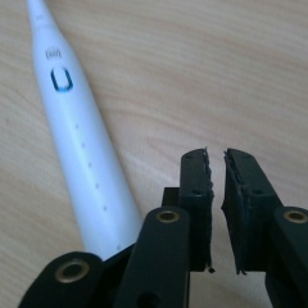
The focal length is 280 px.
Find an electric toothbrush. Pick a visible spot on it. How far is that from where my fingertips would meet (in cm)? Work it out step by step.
Where the fingertips would meet: pixel (214, 169), depth ≈ 11.2 cm
Electric toothbrush: pixel (77, 138), depth ≈ 13.3 cm
Ahead = object depth − fingertip depth = 13.3 − 11.2 = 2.1 cm
Right of the fingertips ≈ -6.3 cm
Down from the fingertips ≈ -1.4 cm
Total distance = √(ahead² + right² + down²) = √(2.1² + (-6.3)² + (-1.4)²) = 6.8 cm
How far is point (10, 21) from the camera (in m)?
0.180
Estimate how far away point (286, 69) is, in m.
0.162
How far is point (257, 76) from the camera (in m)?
0.160
